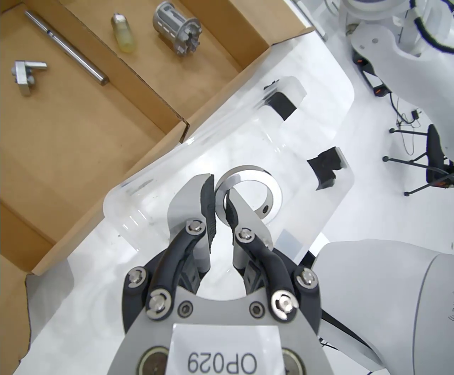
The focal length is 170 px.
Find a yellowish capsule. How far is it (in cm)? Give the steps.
Location: (123, 34)
Endpoints: (114, 36), (131, 30)
Span in pixels = √((131 − 114)² + (36 − 30)²) = 18 px
Actual span ≈ 2.5 cm
Depth = focal length × actual span ÷ span in pixels = 170 × 2.5 ÷ 18 = 23.6 cm
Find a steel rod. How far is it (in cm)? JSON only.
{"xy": [66, 48], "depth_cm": 20.3}
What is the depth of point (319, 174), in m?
0.297
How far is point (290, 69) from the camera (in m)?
0.374
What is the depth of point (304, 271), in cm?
7.4
